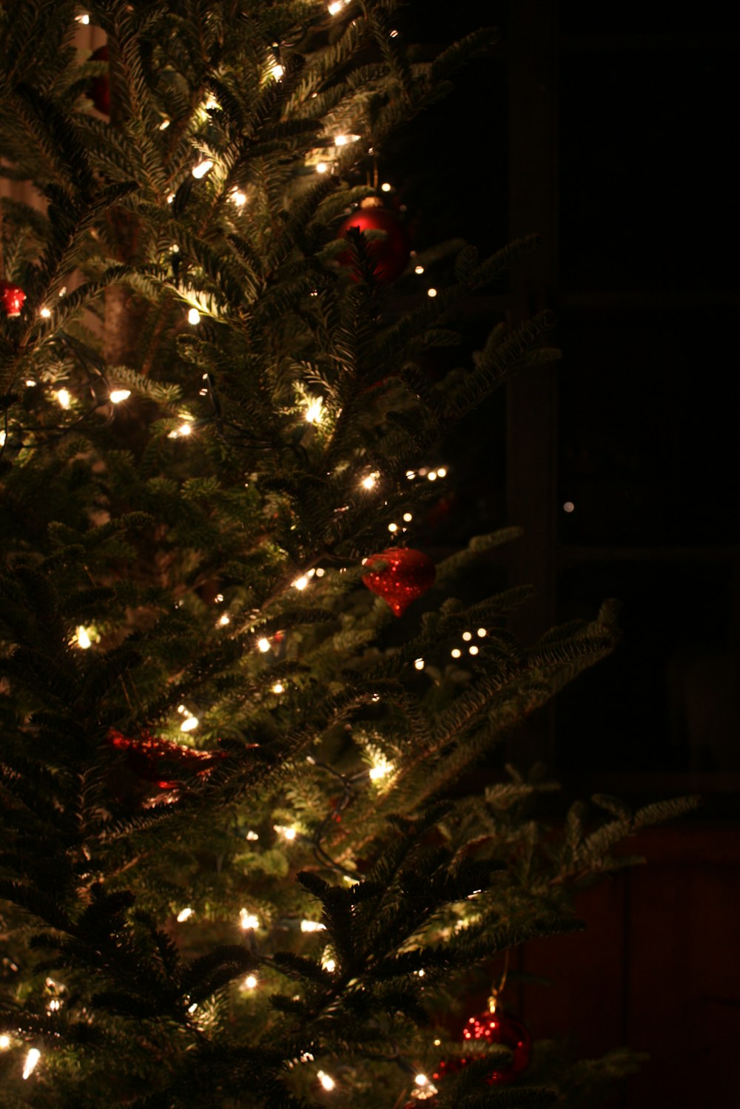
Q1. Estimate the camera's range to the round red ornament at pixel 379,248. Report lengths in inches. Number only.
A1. 47.1

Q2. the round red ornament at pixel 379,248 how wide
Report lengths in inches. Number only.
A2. 2.6

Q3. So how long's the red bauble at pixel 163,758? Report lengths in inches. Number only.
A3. 3.0

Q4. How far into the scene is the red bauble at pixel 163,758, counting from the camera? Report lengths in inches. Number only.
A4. 35.4

